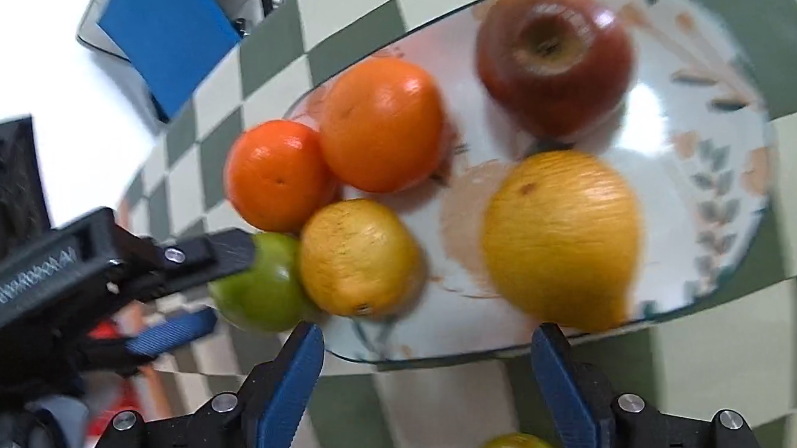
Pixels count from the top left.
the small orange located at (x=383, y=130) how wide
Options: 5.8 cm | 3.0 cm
5.8 cm
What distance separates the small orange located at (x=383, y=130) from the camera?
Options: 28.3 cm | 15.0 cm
15.0 cm
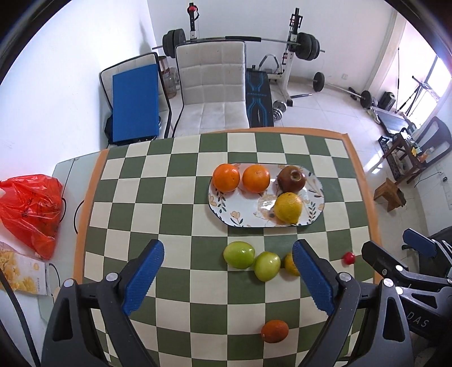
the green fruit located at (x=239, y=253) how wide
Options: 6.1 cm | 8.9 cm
6.1 cm
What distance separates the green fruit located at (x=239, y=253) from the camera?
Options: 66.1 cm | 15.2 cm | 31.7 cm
31.7 cm
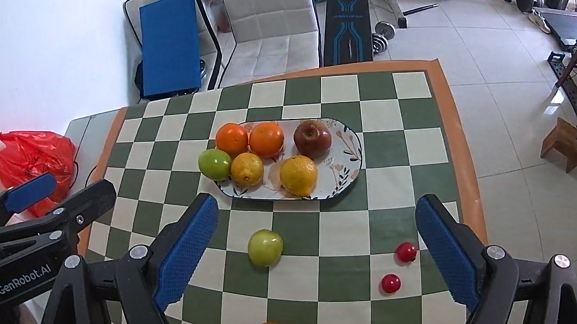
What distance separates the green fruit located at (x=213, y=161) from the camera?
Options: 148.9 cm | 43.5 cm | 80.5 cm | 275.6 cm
43.5 cm
